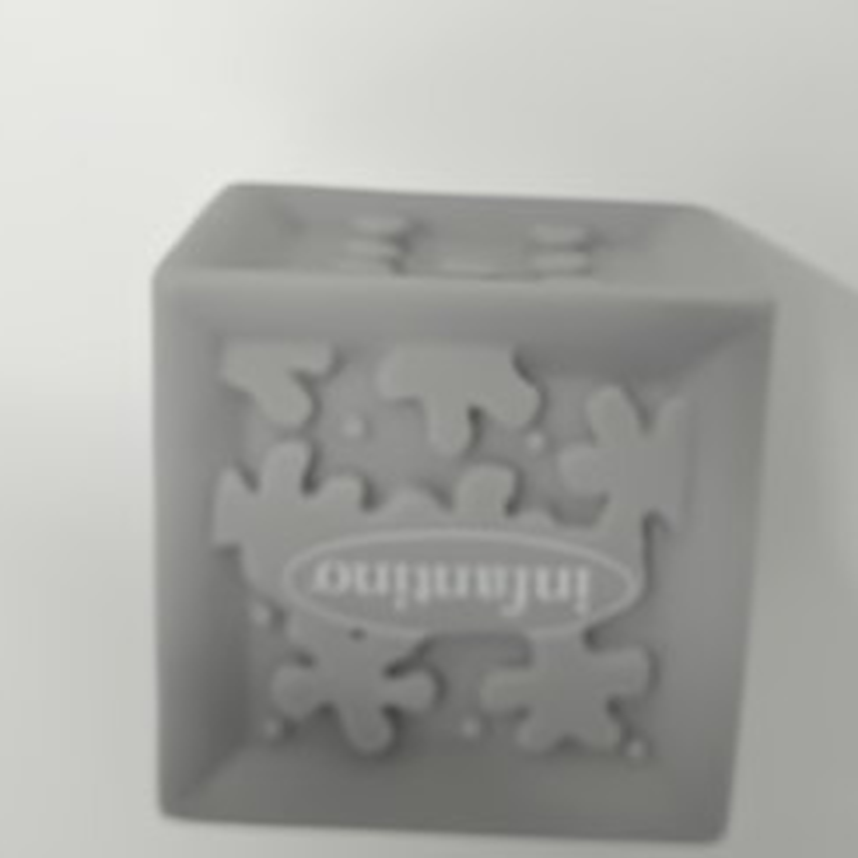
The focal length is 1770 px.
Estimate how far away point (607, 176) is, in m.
0.199
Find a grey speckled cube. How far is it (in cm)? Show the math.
Location: (464, 421)
Opposite edges: (159, 499), (754, 527)
Size in the image = sqrt((754 - 159)^2 + (527 - 499)^2) = 596 px
Real size ≈ 5.4 cm
Distance = focal length * real size / size in the image = 1770 * 5.4 / 596 = 16.0 cm
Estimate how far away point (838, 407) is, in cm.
20.7
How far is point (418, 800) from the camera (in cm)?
16.9
